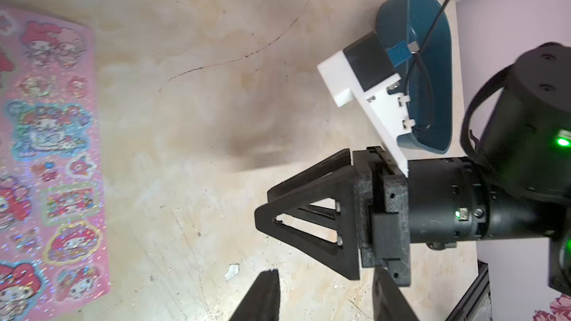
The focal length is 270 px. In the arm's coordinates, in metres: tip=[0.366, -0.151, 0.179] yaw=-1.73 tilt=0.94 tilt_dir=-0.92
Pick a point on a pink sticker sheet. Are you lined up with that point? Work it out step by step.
Pink sticker sheet: at (22, 266)
Going straight down, the gripper lands at: (180, 227)
Error right in the image ≈ -0.082 m
Error up in the image ≈ -0.010 m
Image right, in the arm's axes = (cos(yaw), sin(yaw)) = (cos(-1.73), sin(-1.73)) = (-0.159, -0.987)
Image up, in the arm's axes = (-sin(yaw), cos(yaw)) = (0.987, -0.159)
Move = error right * image right + error up * image up = -0.082 * (-0.159, -0.987) + (-0.010) * (0.987, -0.159) = (0.003, 0.083) m
Goal = tip + move = (0.366, -0.151) + (0.003, 0.083) = (0.369, -0.068) m
Length of the move = sqrt(0.003^2 + 0.083^2) = 0.083 m
Lined up (within 0.02 m)? 0.083 >= 0.02, so no
